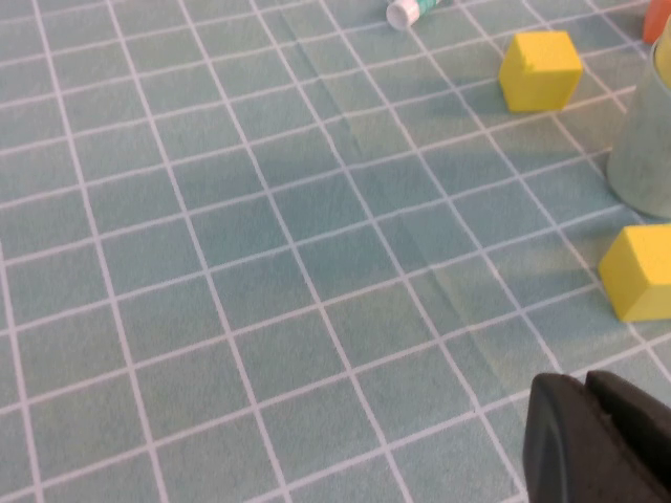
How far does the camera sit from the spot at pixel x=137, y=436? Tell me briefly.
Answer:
28.3 centimeters from the camera.
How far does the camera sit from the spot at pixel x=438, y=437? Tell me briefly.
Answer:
28.9 centimeters from the camera.
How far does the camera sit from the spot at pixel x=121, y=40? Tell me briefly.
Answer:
43.2 centimeters from the camera.
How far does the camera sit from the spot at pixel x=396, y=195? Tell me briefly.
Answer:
36.7 centimeters from the camera.
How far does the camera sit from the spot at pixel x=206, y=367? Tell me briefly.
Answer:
30.3 centimeters from the camera.
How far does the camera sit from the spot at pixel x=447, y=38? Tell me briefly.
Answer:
44.8 centimeters from the camera.
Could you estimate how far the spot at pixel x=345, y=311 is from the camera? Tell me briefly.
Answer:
Estimated at 32.3 centimeters.
